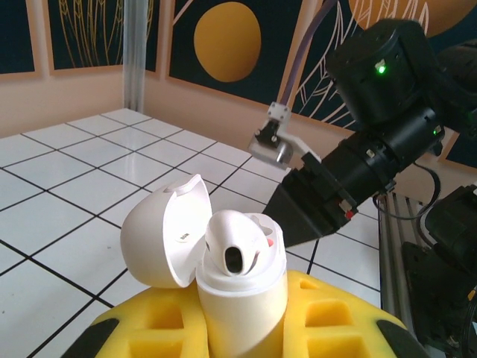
Does moving the earbud near (235, 242) rightward, as the camera sees it, eat into the gap between it and the lid near (162, 242)?
Answer: no
If this photo were flipped vertically, top to bottom, would the earbud near (235, 242) be on the left or right side of the lid near (162, 242)?
Answer: right
